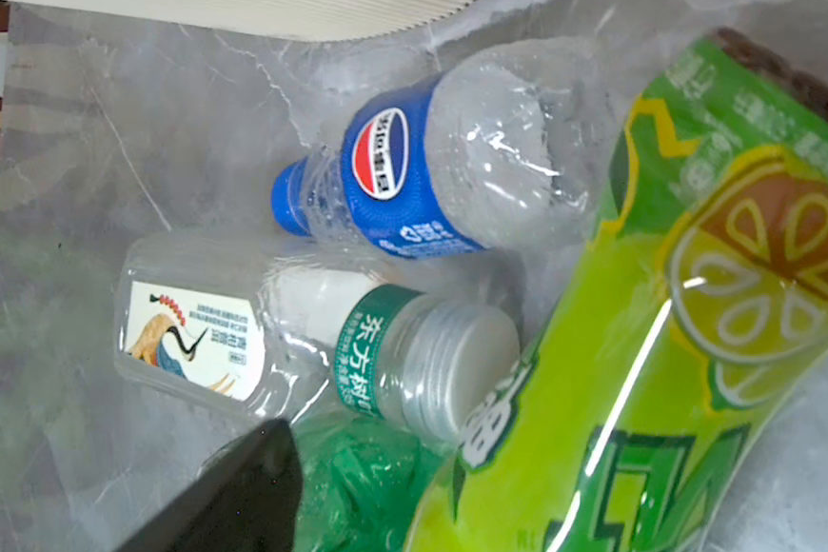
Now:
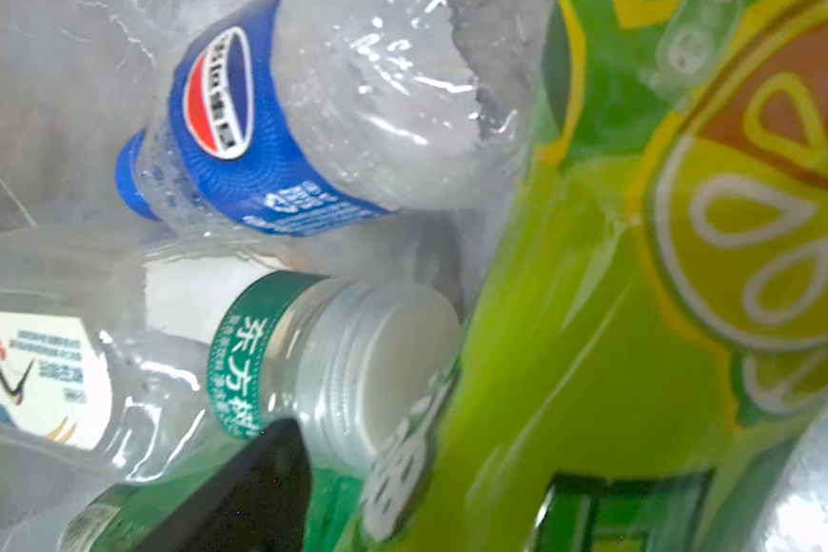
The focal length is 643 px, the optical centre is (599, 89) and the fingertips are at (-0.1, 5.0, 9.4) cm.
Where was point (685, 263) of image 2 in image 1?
[686, 302]
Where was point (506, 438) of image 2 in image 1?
[569, 398]
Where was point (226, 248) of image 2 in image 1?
[353, 262]
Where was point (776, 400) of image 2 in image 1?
[735, 395]
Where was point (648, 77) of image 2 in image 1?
[674, 188]
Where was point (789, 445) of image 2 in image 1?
[746, 428]
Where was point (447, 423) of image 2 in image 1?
[526, 393]
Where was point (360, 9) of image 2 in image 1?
[492, 114]
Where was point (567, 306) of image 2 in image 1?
[614, 320]
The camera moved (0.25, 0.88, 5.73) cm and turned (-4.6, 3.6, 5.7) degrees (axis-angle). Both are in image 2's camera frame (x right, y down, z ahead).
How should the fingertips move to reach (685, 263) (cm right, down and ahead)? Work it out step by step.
In image 1: (686, 302)
Lens distortion: small, but non-square pixels can throw off triangulation
Depth by eye ≈ 7.4 cm
Right of the camera = (x - centre x) * depth / focal length = (685 - 599) * 7.4 / 643 = 1.0 cm
Down from the camera = (y - centre y) * depth / focal length = (263 - 89) * 7.4 / 643 = 2.0 cm
From the fingertips = (right, down, depth) - fingertips = (1.0, 2.0, 7.4) - (-0.1, 5.0, 9.4) = (1.1, -3.0, -2.0) cm
Would closing now pinch that exact spot? no
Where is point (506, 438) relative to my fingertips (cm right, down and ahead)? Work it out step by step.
In image 1: (569, 398)
Lens distortion: small, but non-square pixels can throw off triangulation
Depth by eye ≈ 8.5 cm
Right of the camera ≈ -1.2 cm
Down from the camera ≈ 4.3 cm
From the fingertips = (right, down, depth) - fingertips = (-1.2, 4.3, 8.5) - (-0.1, 5.0, 9.4) = (-1.1, -0.7, -0.9) cm
Would closing now pinch that exact spot? maybe
